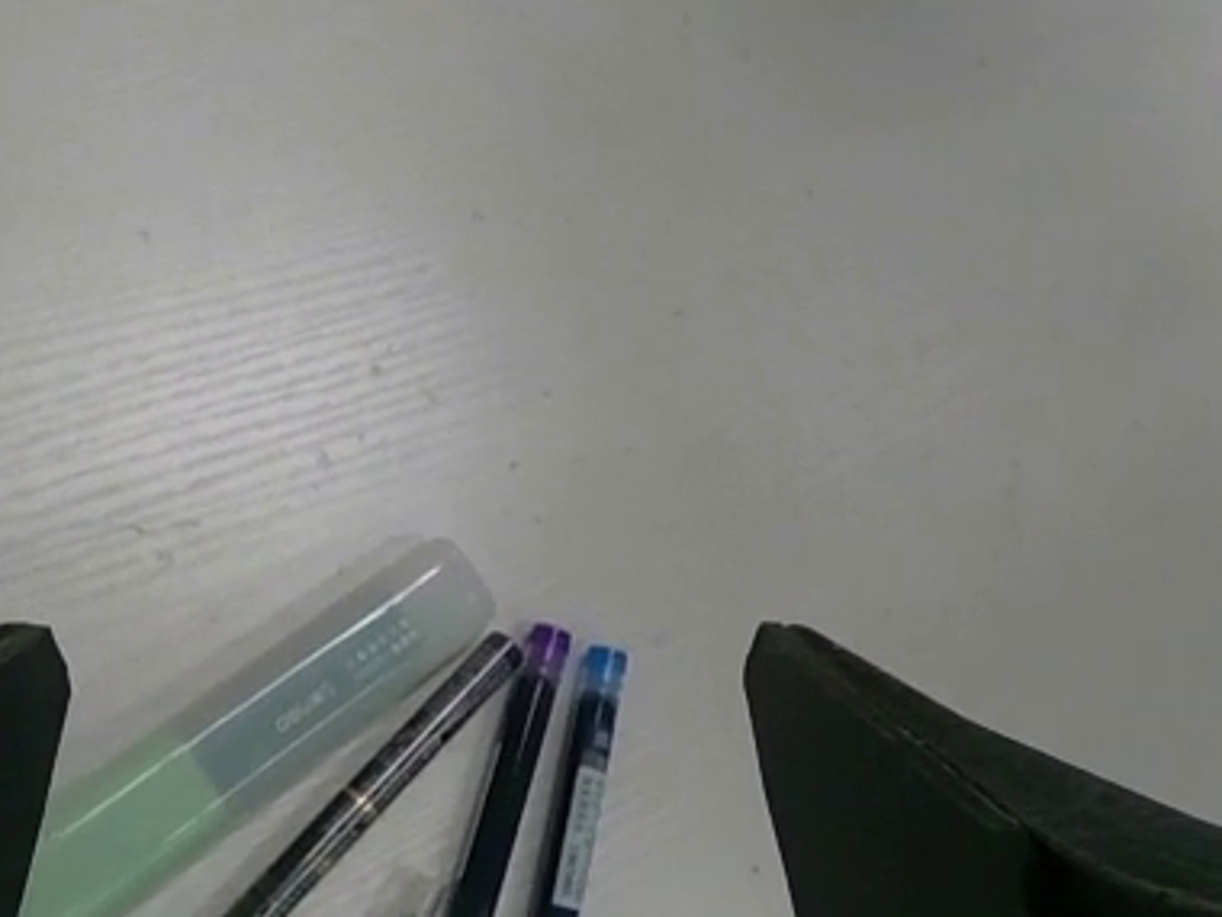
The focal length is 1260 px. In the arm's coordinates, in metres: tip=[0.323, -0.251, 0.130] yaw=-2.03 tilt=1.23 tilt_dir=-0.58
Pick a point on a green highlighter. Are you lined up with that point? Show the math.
Green highlighter: pixel (123, 828)
Where the gripper would land if it went straight down: (236, 770)
Error right in the picture ≈ -0.021 m
Error up in the picture ≈ -0.012 m
Picture right, in the arm's axes = (cos(yaw), sin(yaw)) = (cos(-2.03), sin(-2.03)) = (-0.443, -0.896)
Picture up, in the arm's axes = (-sin(yaw), cos(yaw)) = (0.896, -0.443)
Move = error right × picture right + error up × picture up = -0.021 × (-0.443, -0.896) + (-0.012) × (0.896, -0.443) = (-0.001, 0.024) m
Goal = tip + move = (0.323, -0.251) + (-0.001, 0.024) = (0.322, -0.227) m
Distance to move = √((-0.001)² + 0.024²) = 0.024 m
Lined up (within 0.02 m)? 0.024 ≥ 0.02, so no
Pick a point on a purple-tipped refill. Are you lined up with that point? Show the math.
Purple-tipped refill: pixel (474, 902)
Where the gripper would land if it went straight down: (236, 770)
Error right in the picture ≈ 0.050 m
Error up in the picture ≈ -0.025 m
Picture right, in the arm's axes = (cos(yaw), sin(yaw)) = (cos(-2.03), sin(-2.03)) = (-0.443, -0.896)
Picture up, in the arm's axes = (-sin(yaw), cos(yaw)) = (0.896, -0.443)
Move = error right × picture right + error up × picture up = 0.050 × (-0.443, -0.896) + (-0.025) × (0.896, -0.443) = (-0.045, -0.034) m
Goal = tip + move = (0.323, -0.251) + (-0.045, -0.034) = (0.278, -0.285) m
Distance to move = √((-0.045)² + (-0.034)²) = 0.056 m
Lined up (within 0.02 m)? 0.056 ≥ 0.02, so no
